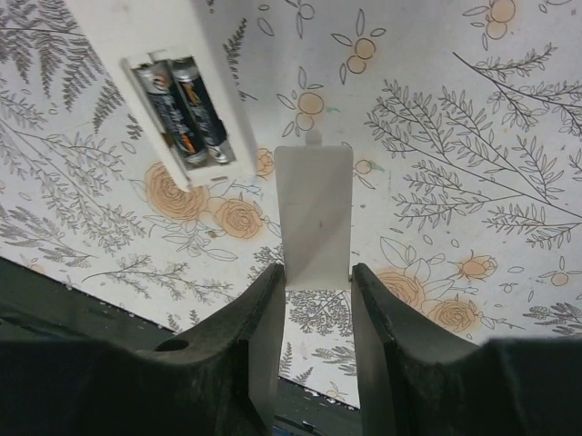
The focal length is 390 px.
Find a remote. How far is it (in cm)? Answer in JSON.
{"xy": [158, 36], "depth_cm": 11.9}
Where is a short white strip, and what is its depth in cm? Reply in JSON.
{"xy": [315, 213], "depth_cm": 13.2}
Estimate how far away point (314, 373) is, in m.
0.293
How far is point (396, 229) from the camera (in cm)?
22.6
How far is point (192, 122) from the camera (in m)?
0.145
